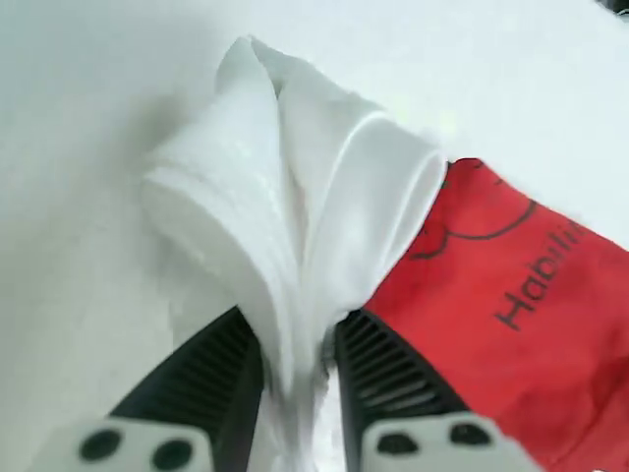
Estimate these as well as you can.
**Question:** Is the red fabric shirt at 491,296 located more distant from the camera compared to the point at 260,330?
**Answer:** Yep

**Question:** Does the tabletop at 80,98 appear deeper in the image than the point at 428,445?
**Answer:** Yep

**Question:** When you look at this picture and think about how far things are from the camera, which would you say is nearer, the point at 403,368 or the point at 106,384?
**Answer:** The point at 403,368

**Question:** Estimate the distance from the camera to the point at 26,237.
**Answer:** About 0.246 m

**Question:** Please identify which of the point at 528,164 and the point at 388,284 is nearest the camera.
**Answer:** The point at 388,284

